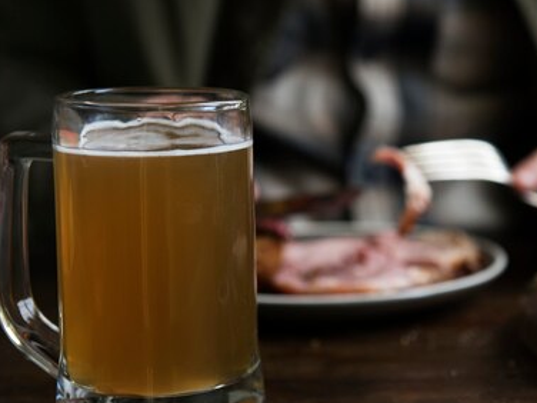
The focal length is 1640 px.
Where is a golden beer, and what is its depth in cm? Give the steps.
Pixel: (156, 262)
Edges: (153, 125), (159, 393)
Size in the image = sqrt((159 - 153)^2 + (393 - 125)^2) = 268 px
Physical size ≈ 10.9 cm
Distance from the camera = focal length * physical size / size in the image = 1640 * 10.9 / 268 = 66.7 cm
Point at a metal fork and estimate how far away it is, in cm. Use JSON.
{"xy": [470, 166], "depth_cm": 106.4}
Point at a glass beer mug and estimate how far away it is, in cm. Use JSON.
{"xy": [140, 277], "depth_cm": 66.0}
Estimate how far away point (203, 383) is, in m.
0.669
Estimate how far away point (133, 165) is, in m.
0.656
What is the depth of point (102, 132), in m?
0.661
